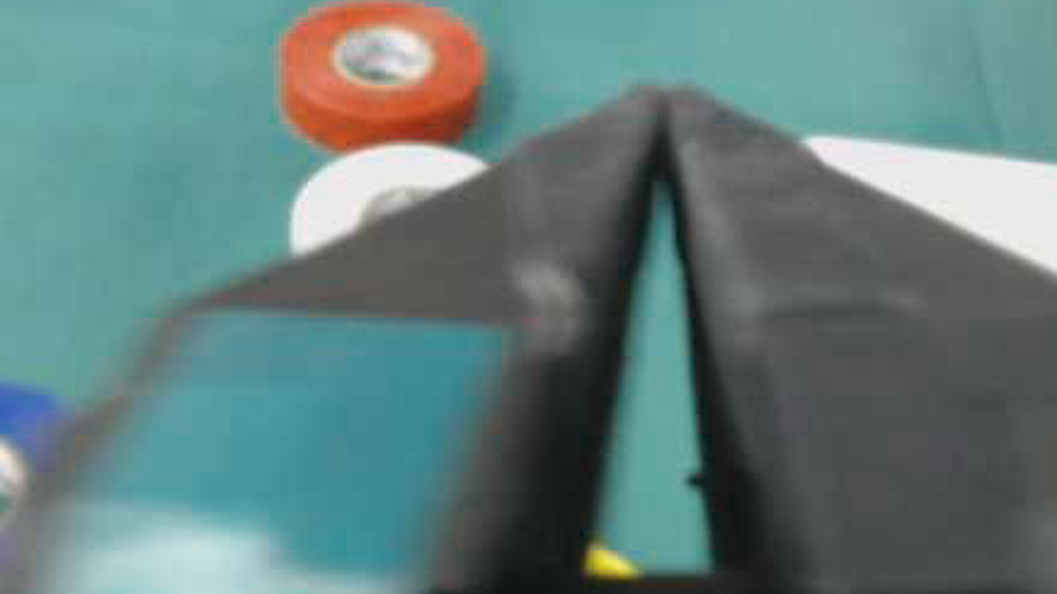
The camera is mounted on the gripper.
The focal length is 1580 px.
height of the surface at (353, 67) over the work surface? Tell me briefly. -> It's 16 mm up.
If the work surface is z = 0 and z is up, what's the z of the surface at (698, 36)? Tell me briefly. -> Its height is 0 mm.
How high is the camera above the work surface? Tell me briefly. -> It's 363 mm up.
